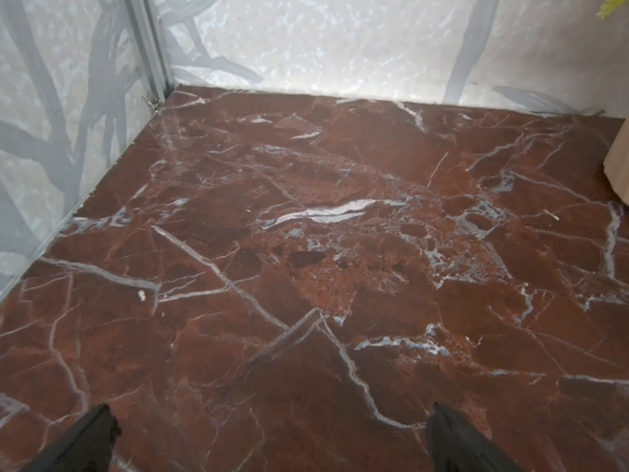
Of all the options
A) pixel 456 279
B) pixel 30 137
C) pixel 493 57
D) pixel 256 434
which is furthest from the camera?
pixel 493 57

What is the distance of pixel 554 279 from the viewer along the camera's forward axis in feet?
0.804

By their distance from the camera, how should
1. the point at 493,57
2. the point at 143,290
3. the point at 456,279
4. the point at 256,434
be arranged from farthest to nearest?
the point at 493,57 > the point at 456,279 > the point at 143,290 > the point at 256,434

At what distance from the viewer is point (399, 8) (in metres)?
0.368

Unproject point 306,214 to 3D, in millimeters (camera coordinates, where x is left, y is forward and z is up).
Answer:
(9, 268, 17)

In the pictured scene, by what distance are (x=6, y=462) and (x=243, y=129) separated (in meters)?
0.309

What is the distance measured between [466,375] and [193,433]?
0.157 meters

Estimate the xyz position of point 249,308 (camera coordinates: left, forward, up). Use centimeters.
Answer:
(4.5, 21.0, -4.6)

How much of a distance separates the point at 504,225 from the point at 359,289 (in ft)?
0.438

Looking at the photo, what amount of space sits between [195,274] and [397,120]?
0.267 m

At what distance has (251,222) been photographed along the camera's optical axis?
0.259 metres

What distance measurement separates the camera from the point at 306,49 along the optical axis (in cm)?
40.2

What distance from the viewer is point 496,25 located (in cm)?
37.4

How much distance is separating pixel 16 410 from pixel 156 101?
0.388 metres

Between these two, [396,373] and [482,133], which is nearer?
[396,373]

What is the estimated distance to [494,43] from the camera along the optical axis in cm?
38.6

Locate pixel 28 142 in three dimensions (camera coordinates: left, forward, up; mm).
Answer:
(267, 261, 82)

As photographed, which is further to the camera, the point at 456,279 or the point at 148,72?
the point at 148,72

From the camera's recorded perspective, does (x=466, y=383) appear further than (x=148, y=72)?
No

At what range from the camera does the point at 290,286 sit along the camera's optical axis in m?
0.224

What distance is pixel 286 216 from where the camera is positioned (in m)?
0.266

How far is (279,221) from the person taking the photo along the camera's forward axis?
0.262 metres

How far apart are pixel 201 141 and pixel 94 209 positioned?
125mm
